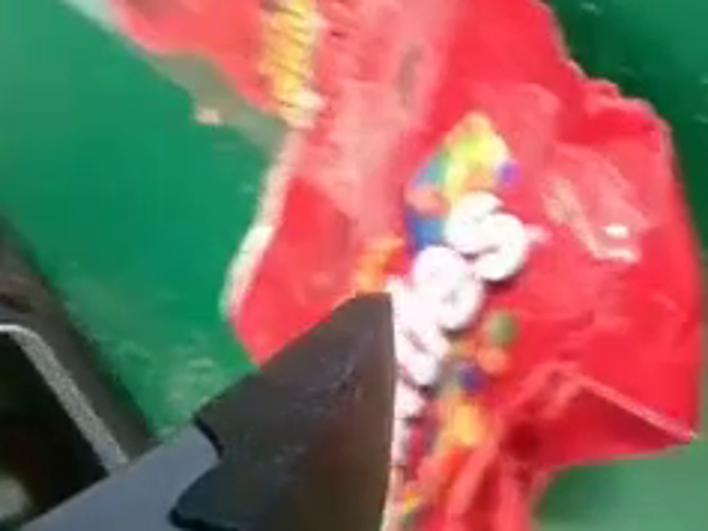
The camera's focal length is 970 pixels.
(1) Need the farther of the surface at <548, 22> and the surface at <103, 213> from the camera.
Solution: surface at <103, 213>
(2) From where this photo was taken, how far away is the surface at <132, 383> (m)? Leave out the unit.
Solution: 0.203
(3) Checking: how far is the surface at <85, 281> from my camera right now (m)? Leave out the unit.
Solution: 0.202
(4) how far between the surface at <679, 356> and the surface at <132, 383>
Report lengths in m. Leave out the unit.
Solution: 0.132
(5) Which is nearer to the camera, would you say: the surface at <679, 356> or the surface at <398, 293>?
Solution: surface at <679, 356>
(6) How far is the surface at <437, 61> from me, looking through this camera (m)? Leave out the unit.
Solution: 0.109
